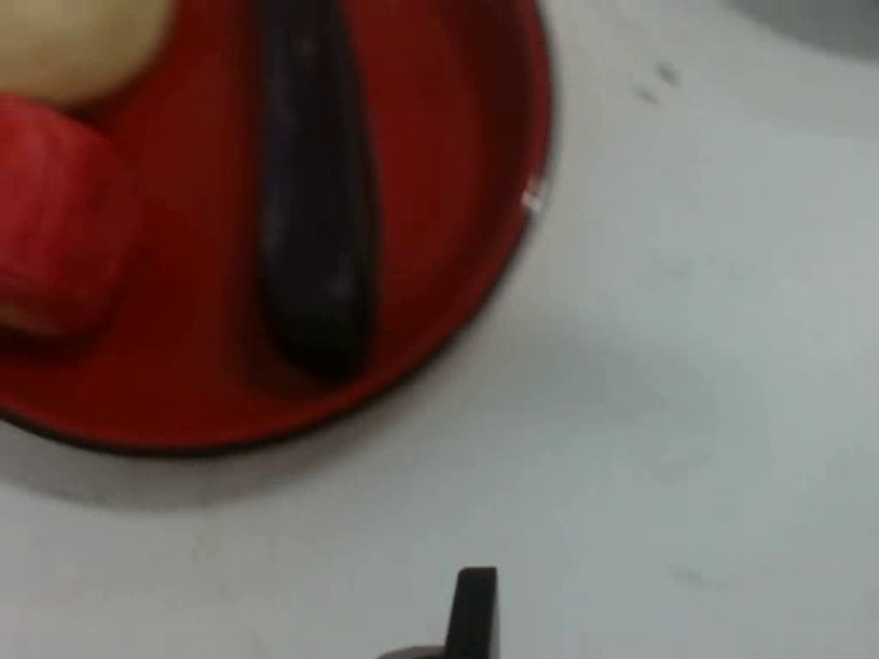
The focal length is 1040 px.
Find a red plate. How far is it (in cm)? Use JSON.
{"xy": [181, 377], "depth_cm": 35.5}
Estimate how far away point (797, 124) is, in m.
0.38
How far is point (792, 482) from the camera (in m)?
0.35
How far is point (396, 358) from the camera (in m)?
0.32
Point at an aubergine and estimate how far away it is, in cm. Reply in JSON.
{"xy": [319, 188], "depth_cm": 33.6}
